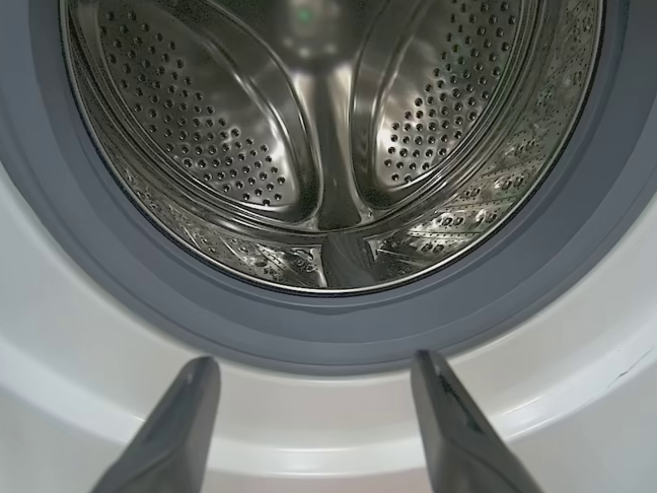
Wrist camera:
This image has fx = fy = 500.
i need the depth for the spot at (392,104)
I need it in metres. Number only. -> 0.529
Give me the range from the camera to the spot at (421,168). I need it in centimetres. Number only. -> 55.1
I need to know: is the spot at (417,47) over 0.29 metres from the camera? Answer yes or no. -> Yes
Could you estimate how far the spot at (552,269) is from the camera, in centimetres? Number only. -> 27.1
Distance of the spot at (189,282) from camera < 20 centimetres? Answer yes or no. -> No
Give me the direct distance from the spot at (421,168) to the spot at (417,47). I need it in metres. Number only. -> 0.124
